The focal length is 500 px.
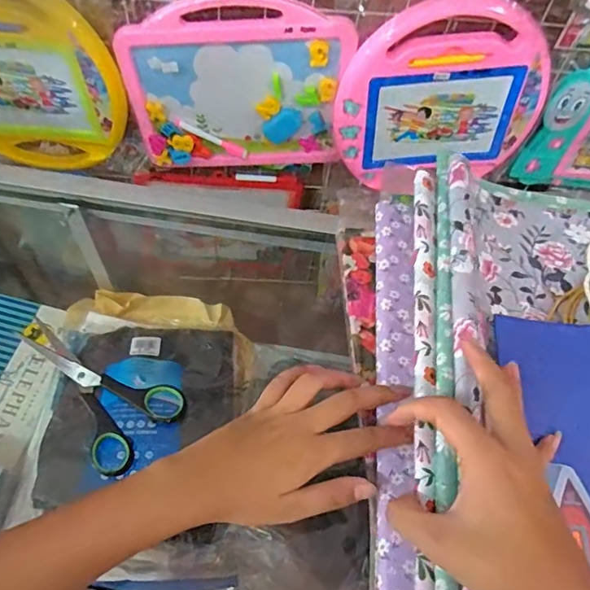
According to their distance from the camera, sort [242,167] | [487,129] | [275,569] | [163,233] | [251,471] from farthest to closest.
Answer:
[163,233]
[242,167]
[487,129]
[275,569]
[251,471]

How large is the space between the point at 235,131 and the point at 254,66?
101mm

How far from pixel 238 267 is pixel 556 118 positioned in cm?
58.2

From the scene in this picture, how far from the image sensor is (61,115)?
2.348 ft

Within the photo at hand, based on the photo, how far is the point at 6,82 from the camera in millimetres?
685

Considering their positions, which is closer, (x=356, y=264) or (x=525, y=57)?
(x=356, y=264)

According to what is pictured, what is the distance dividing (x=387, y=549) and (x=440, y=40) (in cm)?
60.0

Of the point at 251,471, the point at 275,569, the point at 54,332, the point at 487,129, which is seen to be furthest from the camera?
the point at 487,129

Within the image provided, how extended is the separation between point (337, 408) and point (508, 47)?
554mm

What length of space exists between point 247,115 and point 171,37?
0.482 ft

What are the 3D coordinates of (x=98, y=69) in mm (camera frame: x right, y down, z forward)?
(-250, -281, 662)

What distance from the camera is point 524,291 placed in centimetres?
42.5

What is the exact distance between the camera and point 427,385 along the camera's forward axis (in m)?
0.336

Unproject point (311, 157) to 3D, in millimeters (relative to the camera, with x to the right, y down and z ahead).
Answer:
(23, -206, 797)

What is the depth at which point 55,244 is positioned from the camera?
104.0 cm

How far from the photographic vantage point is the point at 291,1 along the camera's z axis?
2.076ft

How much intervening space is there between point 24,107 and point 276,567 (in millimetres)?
678

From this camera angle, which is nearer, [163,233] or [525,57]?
[525,57]

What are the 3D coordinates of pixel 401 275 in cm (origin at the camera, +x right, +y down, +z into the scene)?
(8.8, -1.4, 42.1)

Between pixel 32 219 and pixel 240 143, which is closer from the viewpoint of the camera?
pixel 240 143

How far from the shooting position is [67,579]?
0.278 meters

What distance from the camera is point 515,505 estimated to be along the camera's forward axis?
0.814 feet

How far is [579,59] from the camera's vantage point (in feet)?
2.278
